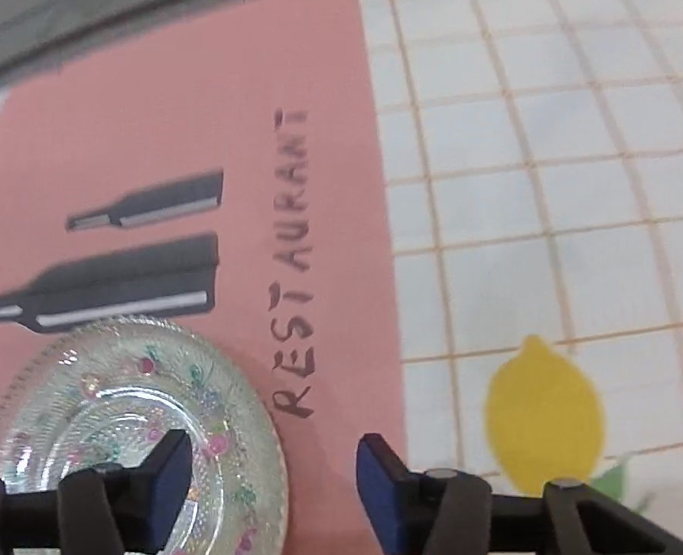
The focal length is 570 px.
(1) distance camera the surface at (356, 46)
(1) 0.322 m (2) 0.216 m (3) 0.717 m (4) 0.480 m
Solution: (1)
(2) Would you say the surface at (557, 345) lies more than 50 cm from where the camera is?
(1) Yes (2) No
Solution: (2)
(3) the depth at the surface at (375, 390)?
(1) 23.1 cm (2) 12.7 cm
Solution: (1)
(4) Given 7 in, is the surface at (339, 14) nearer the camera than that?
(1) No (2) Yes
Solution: (1)
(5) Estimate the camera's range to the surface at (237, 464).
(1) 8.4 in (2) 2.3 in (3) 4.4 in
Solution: (1)
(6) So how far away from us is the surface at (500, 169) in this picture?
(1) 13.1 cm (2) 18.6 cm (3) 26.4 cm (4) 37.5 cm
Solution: (3)
